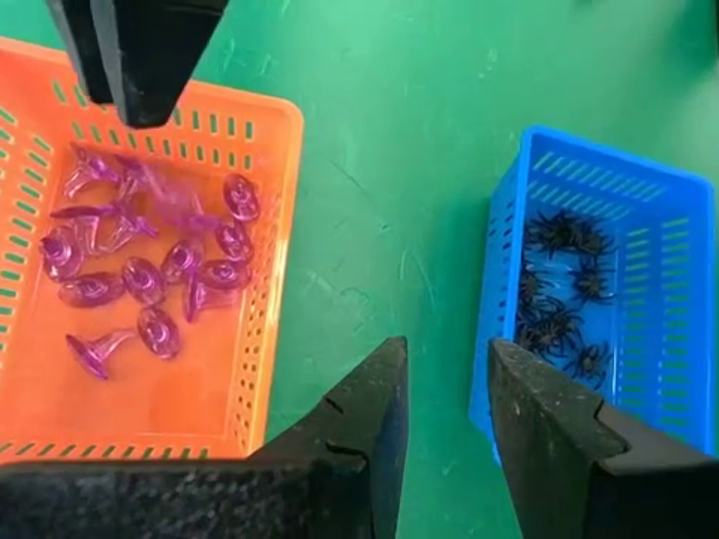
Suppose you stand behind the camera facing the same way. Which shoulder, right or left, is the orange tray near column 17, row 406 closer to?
Left
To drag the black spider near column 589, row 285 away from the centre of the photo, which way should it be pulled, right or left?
Right
